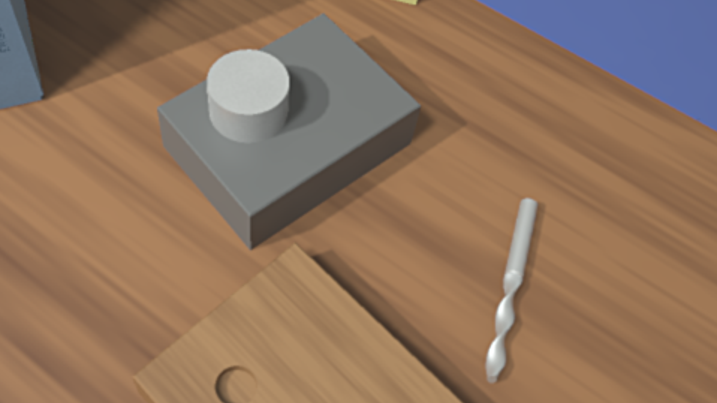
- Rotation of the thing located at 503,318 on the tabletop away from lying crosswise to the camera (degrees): 74
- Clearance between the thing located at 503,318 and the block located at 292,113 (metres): 0.04
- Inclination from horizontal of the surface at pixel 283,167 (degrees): 0
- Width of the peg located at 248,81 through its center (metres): 0.02
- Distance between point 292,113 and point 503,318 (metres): 0.08
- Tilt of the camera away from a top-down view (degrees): 31
